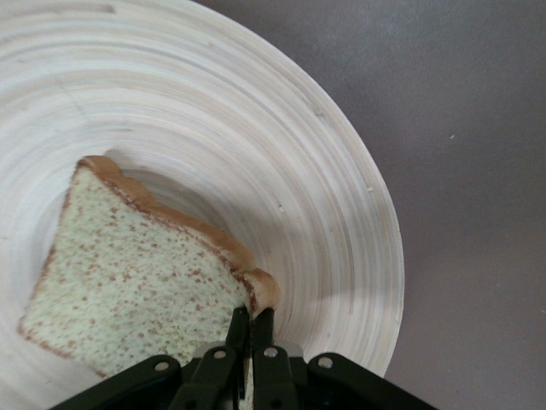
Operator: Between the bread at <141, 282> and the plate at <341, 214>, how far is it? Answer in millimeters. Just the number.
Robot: 109
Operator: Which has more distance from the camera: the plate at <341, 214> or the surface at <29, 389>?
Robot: surface at <29, 389>
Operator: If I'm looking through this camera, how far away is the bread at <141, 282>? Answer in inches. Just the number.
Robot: 7
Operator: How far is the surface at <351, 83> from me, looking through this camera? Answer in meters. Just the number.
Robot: 0.18
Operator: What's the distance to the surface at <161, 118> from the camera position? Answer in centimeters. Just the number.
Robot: 16
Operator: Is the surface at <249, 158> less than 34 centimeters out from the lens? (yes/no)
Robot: yes
